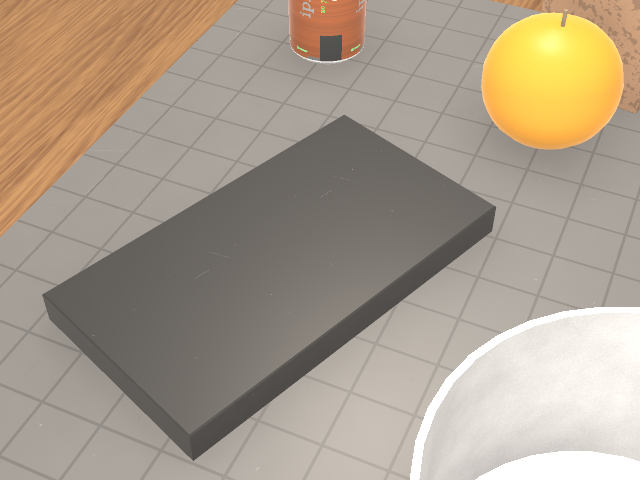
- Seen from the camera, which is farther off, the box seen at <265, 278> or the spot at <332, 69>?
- the spot at <332, 69>
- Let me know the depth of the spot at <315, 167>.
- approx. 54.1 cm
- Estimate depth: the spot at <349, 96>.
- approx. 62.5 cm
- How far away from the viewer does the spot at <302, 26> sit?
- approx. 63.3 cm
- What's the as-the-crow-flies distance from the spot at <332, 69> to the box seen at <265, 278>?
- approx. 22.1 cm
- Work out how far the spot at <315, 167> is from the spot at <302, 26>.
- approx. 13.8 cm
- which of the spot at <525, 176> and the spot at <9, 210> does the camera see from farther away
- the spot at <9, 210>
